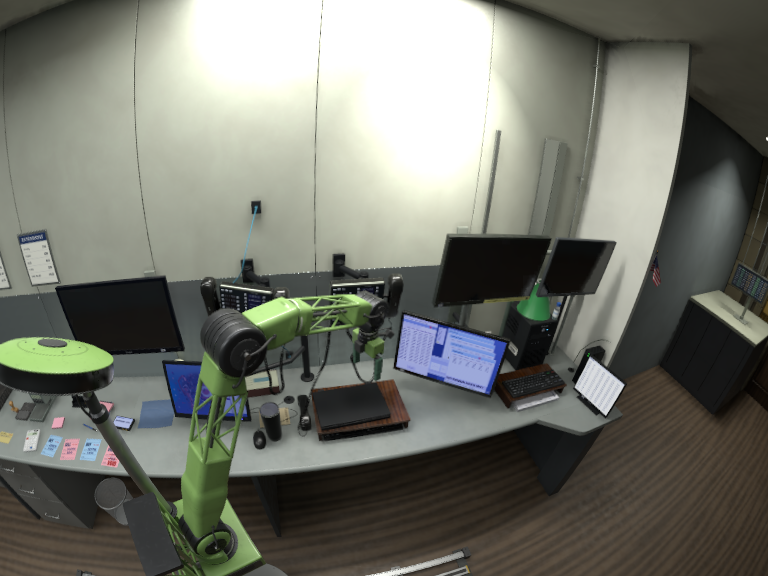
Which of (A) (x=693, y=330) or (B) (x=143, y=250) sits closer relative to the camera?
(B) (x=143, y=250)

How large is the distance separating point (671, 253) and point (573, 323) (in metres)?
1.622

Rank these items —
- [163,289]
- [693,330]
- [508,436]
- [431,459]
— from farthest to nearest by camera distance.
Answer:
1. [693,330]
2. [508,436]
3. [431,459]
4. [163,289]

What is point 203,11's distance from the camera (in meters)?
1.010

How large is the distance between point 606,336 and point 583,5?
1.805 metres

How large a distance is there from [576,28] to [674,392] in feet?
12.952

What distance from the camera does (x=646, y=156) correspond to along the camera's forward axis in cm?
142.1

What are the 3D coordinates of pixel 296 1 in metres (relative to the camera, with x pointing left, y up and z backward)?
(0.361, 1.181, -1.099)

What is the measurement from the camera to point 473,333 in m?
1.597

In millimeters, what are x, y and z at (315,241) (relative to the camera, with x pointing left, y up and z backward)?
(323, 219, -1643)

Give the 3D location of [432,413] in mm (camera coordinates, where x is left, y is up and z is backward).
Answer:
(-247, -638, -1718)

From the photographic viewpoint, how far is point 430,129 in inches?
59.84

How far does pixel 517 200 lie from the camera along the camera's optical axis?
1.816 metres

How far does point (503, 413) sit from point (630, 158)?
5.125ft

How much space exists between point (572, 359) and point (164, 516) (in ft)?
7.804

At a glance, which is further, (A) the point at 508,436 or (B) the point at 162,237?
(A) the point at 508,436

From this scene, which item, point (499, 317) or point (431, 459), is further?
point (431, 459)

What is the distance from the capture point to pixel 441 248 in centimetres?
183.5

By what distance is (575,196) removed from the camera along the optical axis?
1905mm

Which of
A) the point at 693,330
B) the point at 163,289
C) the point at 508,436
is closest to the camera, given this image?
the point at 163,289

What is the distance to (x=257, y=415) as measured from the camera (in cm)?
161.0

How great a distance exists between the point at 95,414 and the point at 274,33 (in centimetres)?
148.5

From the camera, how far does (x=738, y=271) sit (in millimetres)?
2592
